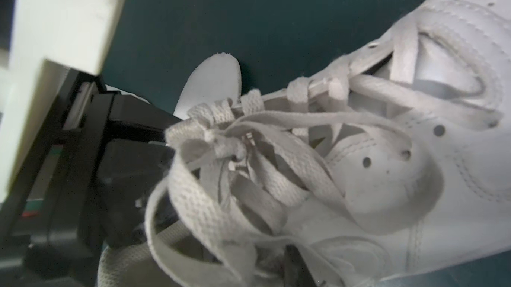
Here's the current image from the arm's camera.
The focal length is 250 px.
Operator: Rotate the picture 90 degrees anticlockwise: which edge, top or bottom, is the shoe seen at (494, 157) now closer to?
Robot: top
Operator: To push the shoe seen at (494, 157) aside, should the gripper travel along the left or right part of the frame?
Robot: right
